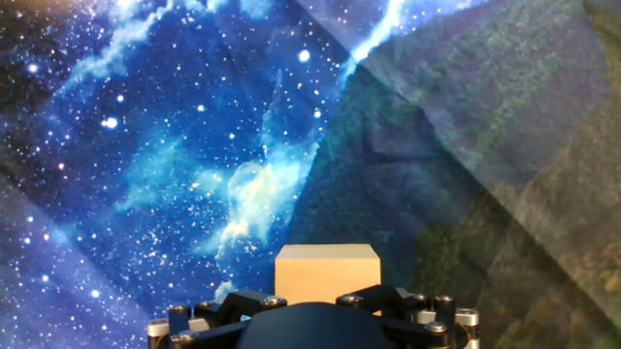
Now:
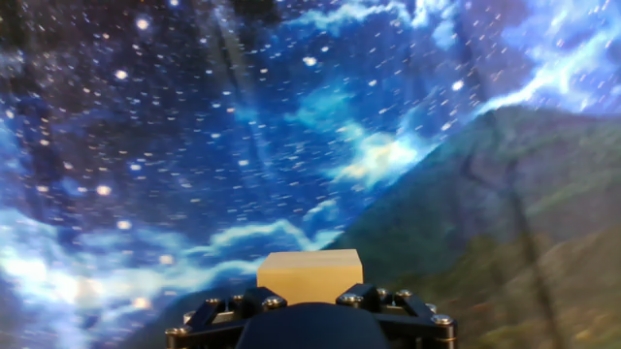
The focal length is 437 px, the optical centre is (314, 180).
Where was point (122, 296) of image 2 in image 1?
out of view
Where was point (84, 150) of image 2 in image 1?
out of view
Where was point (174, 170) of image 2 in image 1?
out of view
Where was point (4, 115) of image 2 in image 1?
out of view
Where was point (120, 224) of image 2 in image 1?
out of view
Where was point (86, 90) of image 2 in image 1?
out of view
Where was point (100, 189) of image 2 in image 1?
out of view
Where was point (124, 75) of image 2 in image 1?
out of view
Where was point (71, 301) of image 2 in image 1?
out of view
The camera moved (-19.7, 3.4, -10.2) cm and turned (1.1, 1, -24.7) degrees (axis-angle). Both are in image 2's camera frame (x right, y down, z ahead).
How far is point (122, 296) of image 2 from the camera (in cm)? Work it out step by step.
Match in image 1: out of view, so can't triangulate
Depth ≈ 40.3 cm
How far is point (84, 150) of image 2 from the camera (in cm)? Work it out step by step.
Match in image 1: out of view, so can't triangulate
Depth ≈ 40.6 cm
